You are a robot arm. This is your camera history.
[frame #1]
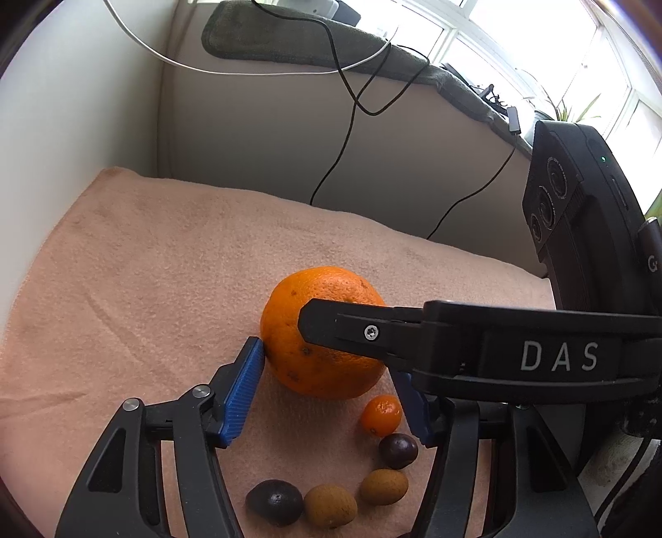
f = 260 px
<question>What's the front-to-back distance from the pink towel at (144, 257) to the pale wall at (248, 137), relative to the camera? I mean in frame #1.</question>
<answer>Looks like 0.153 m.</answer>
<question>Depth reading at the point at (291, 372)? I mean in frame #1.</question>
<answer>I'd say 0.111 m.</answer>
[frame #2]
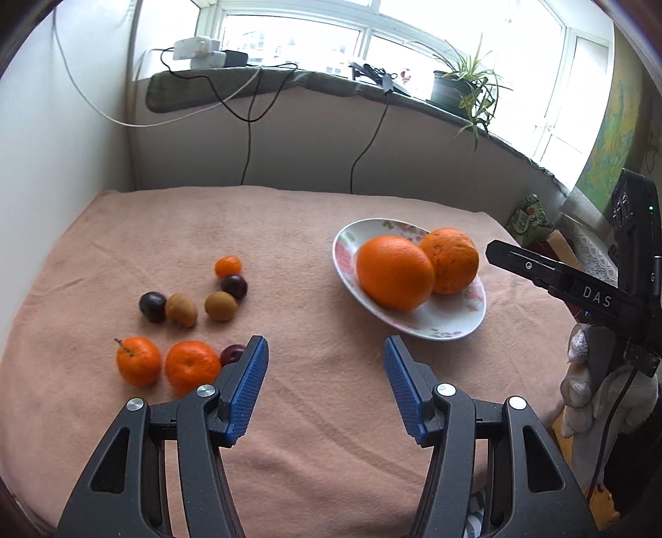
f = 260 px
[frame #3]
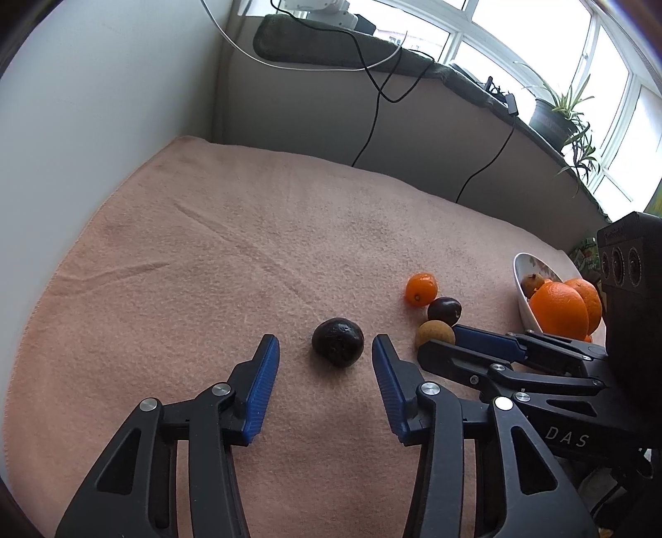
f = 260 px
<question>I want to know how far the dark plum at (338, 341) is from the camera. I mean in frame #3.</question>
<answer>Roughly 0.126 m.</answer>
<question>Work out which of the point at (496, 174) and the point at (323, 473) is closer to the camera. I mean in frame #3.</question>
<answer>Closer: the point at (323, 473)</answer>
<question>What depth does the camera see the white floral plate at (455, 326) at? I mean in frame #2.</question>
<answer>0.216 m from the camera.</answer>
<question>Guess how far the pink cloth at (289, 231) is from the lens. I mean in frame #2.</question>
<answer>I'd estimate 0.308 m.</answer>
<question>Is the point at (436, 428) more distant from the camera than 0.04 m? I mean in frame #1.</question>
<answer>yes</answer>
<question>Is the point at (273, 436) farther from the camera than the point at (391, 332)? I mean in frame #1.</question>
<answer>yes</answer>
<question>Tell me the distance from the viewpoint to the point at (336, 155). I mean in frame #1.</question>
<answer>About 0.332 m from the camera.</answer>
